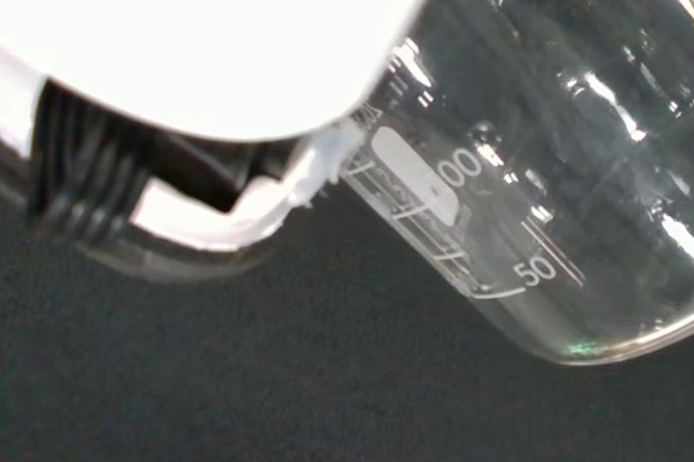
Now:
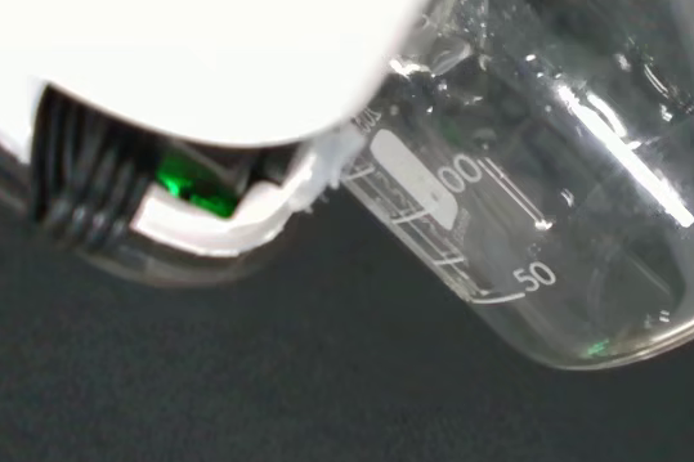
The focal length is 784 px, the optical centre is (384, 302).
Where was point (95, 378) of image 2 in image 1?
[59, 291]
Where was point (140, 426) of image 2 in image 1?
[110, 336]
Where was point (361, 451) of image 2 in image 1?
[333, 350]
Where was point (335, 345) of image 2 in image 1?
[305, 249]
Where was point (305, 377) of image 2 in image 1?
[276, 282]
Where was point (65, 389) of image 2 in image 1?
[28, 302]
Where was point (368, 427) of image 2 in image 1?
[340, 328]
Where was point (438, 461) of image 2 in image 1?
[409, 356]
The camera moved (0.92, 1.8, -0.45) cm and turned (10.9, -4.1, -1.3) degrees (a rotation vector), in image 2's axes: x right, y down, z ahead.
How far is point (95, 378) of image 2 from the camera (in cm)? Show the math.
In image 1: (59, 291)
Lens distortion: small
Without the rotation = (59, 291) rotated by (-10.9, 4.1, 1.3) degrees = (118, 433)
Parallax in y = 433 - 378 = 55 px
Pixels from centre = 433 - 302 = 131 px
Depth = (focal length × move down - pixels from centre × move ahead) / parallax = (784 × 1.8 - 131 × (-0.45)) / 55 = (1411.2 - (-58.95)) / 55 = 1470.15 / 55 = 26.7 cm
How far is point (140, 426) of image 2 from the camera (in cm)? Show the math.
In image 1: (110, 336)
Lens distortion: small
Without the rotation = (110, 336) rotated by (-10.9, 4.1, 1.3) degrees = (163, 480)
Parallax in y = 480 - 426 = 54 px
Pixels from centre = 480 - 302 = 178 px
Depth = (focal length × move down - pixels from centre × move ahead) / parallax = (784 × 1.8 - 178 × (-0.45)) / 54 = (1411.2 - (-80.1)) / 54 = 1491.3 / 54 = 27.6 cm
